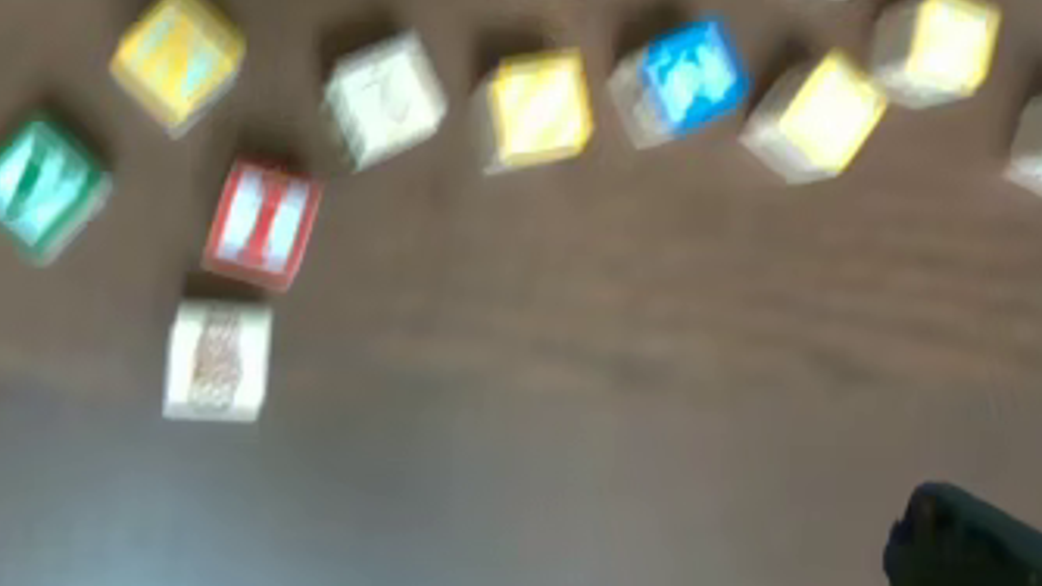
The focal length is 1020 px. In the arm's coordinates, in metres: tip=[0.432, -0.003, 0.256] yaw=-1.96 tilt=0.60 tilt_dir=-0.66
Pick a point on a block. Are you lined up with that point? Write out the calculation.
Block: pixel (176, 60)
Going straight down, the gripper lands at: (256, 376)
Error right in the image ≈ -0.028 m
Error up in the image ≈ 0.101 m
Image right, in the arm's axes = (cos(yaw), sin(yaw)) = (cos(-1.96), sin(-1.96)) = (-0.379, -0.925)
Image up, in the arm's axes = (-sin(yaw), cos(yaw)) = (0.925, -0.379)
Move = error right × image right + error up × image up = -0.028 × (-0.379, -0.925) + 0.101 × (0.925, -0.379) = (0.104, -0.012) m
Goal = tip + move = (0.432, -0.003) + (0.104, -0.012) = (0.536, -0.015) m
Distance to move = √(0.104² + (-0.012)²) = 0.105 m
Lined up (within 0.02 m)? 0.105 ≥ 0.02, so no
